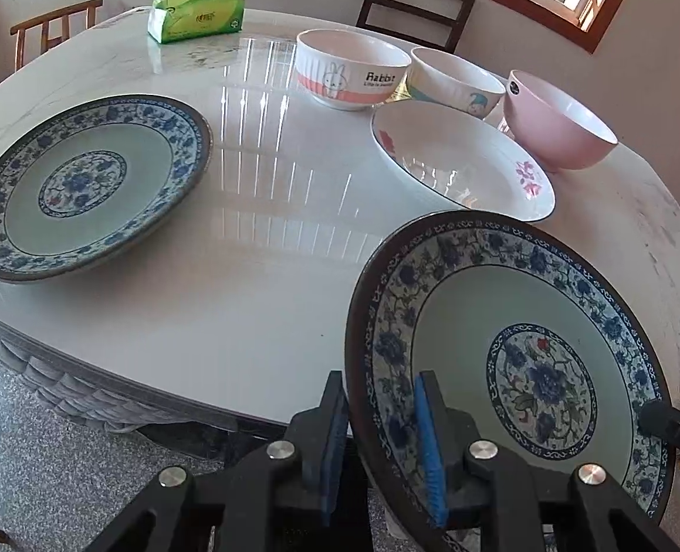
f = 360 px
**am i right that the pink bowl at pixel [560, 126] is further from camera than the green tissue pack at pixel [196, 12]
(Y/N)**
N.

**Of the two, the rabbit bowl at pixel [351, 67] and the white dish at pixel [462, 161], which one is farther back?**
The white dish sits farther back.

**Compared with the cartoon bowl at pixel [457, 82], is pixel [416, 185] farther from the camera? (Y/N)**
N.

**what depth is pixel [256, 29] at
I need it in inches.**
Looks like 18.7 inches.

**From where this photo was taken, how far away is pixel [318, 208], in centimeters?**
Roughly 23.4 centimeters from the viewpoint.

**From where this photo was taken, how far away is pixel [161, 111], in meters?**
That's 0.245 meters.

